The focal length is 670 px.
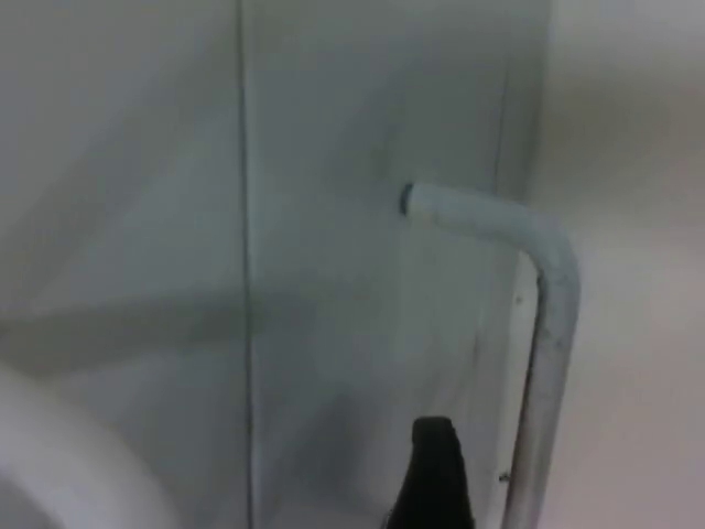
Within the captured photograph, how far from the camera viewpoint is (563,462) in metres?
0.17

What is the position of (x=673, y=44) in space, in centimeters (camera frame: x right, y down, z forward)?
(6.3, -4.6, 13.6)

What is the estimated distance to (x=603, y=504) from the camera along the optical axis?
17.1 cm

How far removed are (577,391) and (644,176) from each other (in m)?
0.05

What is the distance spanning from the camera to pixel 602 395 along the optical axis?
0.16 meters

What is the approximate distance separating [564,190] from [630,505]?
7.9 cm

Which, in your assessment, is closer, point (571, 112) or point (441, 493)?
point (441, 493)

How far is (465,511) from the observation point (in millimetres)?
86

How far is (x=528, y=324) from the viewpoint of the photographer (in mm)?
170

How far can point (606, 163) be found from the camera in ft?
0.49

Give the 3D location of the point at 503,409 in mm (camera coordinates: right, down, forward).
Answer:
(38, 35, 177)

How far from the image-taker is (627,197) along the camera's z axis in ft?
0.49

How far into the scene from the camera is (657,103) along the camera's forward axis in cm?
14.0

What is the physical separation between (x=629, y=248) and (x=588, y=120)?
0.097 feet

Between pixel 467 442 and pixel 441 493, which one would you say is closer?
pixel 441 493

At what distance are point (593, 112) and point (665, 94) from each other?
0.049 ft

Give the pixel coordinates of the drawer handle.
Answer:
[541, 319]
